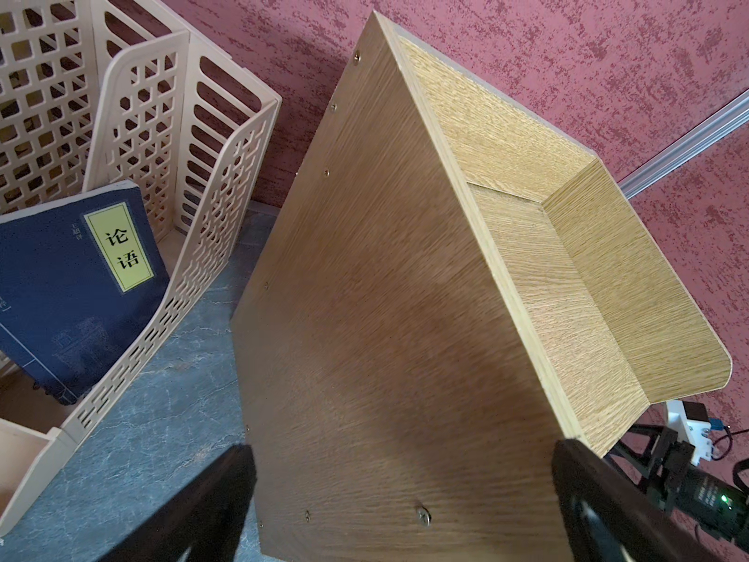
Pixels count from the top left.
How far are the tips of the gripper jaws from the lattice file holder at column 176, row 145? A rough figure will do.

15 inches

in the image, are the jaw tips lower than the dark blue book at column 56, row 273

yes

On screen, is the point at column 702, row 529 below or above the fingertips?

below

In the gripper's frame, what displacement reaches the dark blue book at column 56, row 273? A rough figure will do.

11 inches to the left, then 1 inch down, then 7 inches forward

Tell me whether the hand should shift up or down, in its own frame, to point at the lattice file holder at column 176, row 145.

up

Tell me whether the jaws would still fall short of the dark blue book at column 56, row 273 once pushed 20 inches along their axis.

no

